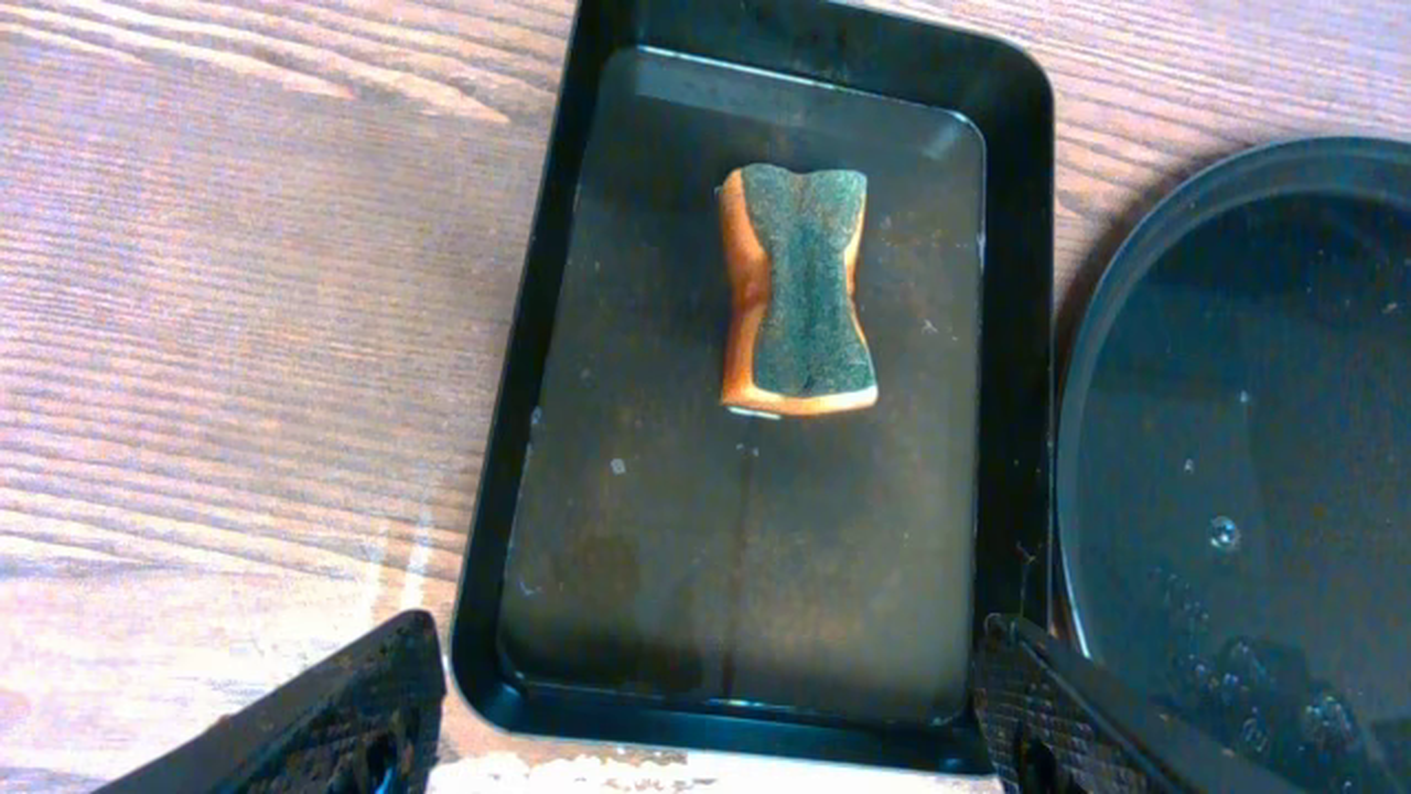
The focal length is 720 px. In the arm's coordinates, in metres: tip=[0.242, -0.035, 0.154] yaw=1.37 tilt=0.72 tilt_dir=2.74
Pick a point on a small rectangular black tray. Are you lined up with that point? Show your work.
Small rectangular black tray: pixel (673, 642)
Going straight down, the gripper lands at: (629, 607)
Gap right in the image ≈ 0.016 m
Gap up in the image ≈ -0.012 m
Image right, in the arm's axes = (cos(yaw), sin(yaw)) = (cos(1.37), sin(1.37)) = (0.199, 0.980)
Image up, in the arm's axes = (-sin(yaw), cos(yaw)) = (-0.980, 0.199)
Move = gap right · image right + gap up · image up = 0.016 · (0.199, 0.980) + (-0.012) · (-0.980, 0.199) = (0.015, 0.013) m
New position = tip + move = (0.242, -0.035) + (0.015, 0.013) = (0.257, -0.022) m
Distance to move = √(0.015² + 0.013²) = 0.01985 m
Lined up (within 0.02 m)? 0.01985 < 0.02, so yes
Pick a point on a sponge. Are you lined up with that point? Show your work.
Sponge: pixel (801, 373)
Going straight down, the gripper lands at: (629, 607)
Gap right in the image ≈ 0.055 m
Gap up in the image ≈ 0.080 m
Image right, in the arm's axes = (cos(yaw), sin(yaw)) = (cos(1.37), sin(1.37)) = (0.199, 0.980)
Image up, in the arm's axes = (-sin(yaw), cos(yaw)) = (-0.980, 0.199)
Move = gap right · image right + gap up · image up = 0.055 · (0.199, 0.980) + 0.080 · (-0.980, 0.199) = (-0.067, 0.070) m
New position = tip + move = (0.242, -0.035) + (-0.067, 0.070) = (0.175, 0.035) m
Distance to move = √((-0.067)² + 0.070²) = 0.097 m
Lined up (within 0.02 m)? 0.097 ≥ 0.02, so no
